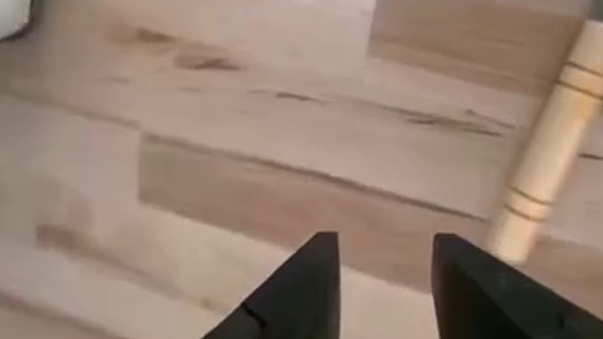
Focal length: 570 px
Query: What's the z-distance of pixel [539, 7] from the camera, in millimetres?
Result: 199 millimetres.
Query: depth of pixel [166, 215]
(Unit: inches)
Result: 11.5 inches.
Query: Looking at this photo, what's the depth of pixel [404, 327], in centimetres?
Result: 26.6 centimetres.
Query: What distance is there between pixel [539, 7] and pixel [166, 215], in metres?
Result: 0.198 metres.
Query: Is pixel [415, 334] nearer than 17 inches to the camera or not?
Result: Yes.
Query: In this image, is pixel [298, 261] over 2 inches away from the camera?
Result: Yes.
